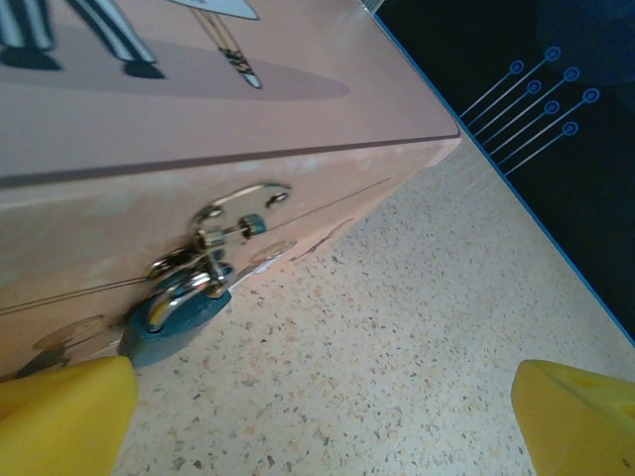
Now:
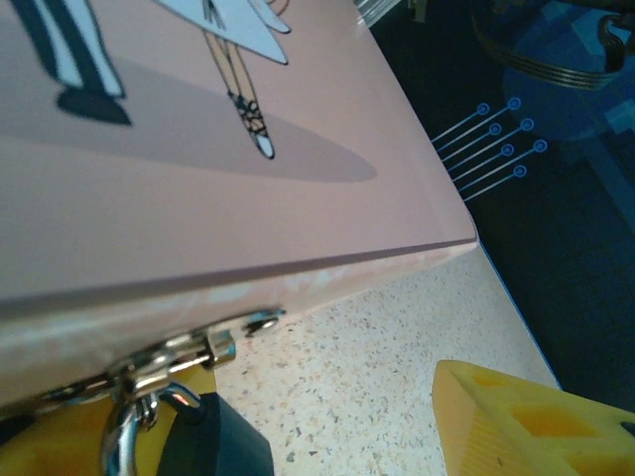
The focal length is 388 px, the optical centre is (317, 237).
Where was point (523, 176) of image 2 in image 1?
[574, 133]
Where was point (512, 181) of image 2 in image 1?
[562, 141]
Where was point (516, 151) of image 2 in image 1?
[562, 106]
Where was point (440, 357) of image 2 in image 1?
[477, 352]
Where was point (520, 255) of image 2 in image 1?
[583, 223]
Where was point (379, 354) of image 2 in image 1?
[390, 357]
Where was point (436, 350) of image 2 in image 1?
[471, 344]
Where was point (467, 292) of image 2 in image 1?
[516, 272]
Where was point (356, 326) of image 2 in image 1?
[357, 327]
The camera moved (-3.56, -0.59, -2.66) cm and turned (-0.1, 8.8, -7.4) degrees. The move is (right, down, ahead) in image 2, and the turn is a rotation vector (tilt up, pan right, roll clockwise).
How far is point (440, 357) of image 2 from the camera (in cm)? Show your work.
In image 1: (477, 352)
Lens distortion: small
Without the rotation = (477, 352) rotated by (0.1, -8.8, 7.4) degrees = (396, 361)
Disparity in x = 396 - 440 = -44 px
Pixels from centre = 396 - 317 = 79 px
Depth = (focal length * move right - pixels from centre * move ahead) / disparity = (388 * (-3.56) - 79 * (-2.66)) / (-44) = (-1381.28 - (-210.14)) / (-44) = -1171.14 / (-44) = 26.6 cm
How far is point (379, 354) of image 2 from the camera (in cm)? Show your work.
In image 1: (390, 357)
Lens distortion: small
Without the rotation = (390, 357) rotated by (0.1, -8.8, 7.4) degrees = (314, 359)
Disparity in x = 314 - 379 = -65 px
Pixels from centre = 314 - 317 = -3 px
Depth = (focal length * move right - pixels from centre * move ahead) / disparity = (388 * (-3.56) - (-3) * (-2.66)) / (-65) = (-1381.28 - 7.98) / (-65) = -1389.26 / (-65) = 21.4 cm
